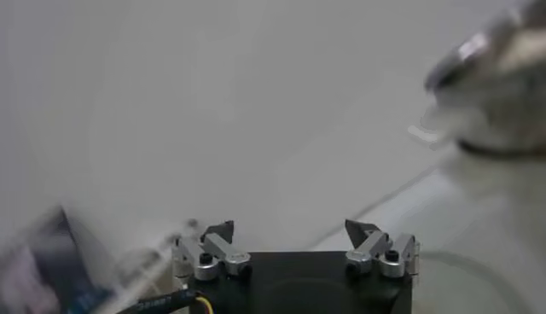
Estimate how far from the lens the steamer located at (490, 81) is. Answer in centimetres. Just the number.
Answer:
19.6
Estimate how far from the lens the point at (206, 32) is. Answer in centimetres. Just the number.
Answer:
61.0
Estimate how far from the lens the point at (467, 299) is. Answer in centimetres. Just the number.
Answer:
30.5
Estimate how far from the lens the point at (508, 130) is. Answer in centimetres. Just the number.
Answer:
21.0
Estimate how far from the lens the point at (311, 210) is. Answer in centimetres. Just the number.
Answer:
65.9
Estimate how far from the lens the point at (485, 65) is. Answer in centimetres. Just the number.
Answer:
33.9
